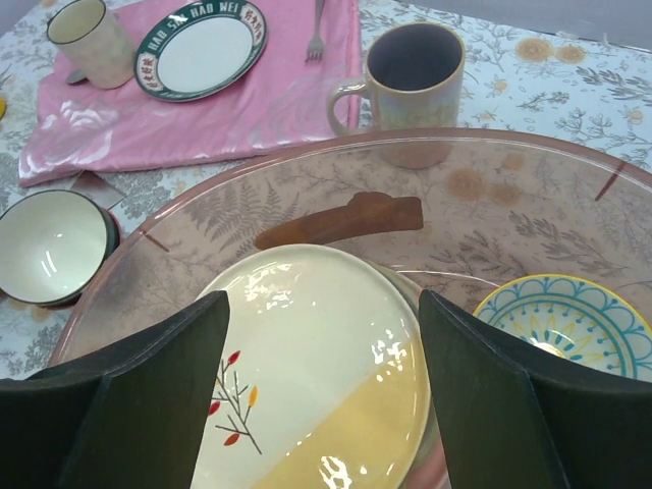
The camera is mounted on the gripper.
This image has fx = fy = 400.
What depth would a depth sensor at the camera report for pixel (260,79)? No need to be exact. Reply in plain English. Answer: It's about 520 mm away.
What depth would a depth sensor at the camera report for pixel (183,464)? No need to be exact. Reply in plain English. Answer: It's about 103 mm away.
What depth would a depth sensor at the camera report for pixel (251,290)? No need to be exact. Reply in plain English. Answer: It's about 331 mm away.
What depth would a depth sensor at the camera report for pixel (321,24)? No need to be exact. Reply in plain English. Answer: It's about 552 mm away.
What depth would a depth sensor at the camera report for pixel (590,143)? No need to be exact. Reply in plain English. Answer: It's about 406 mm away.
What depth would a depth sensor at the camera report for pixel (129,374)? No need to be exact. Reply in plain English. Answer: It's about 76 mm away.
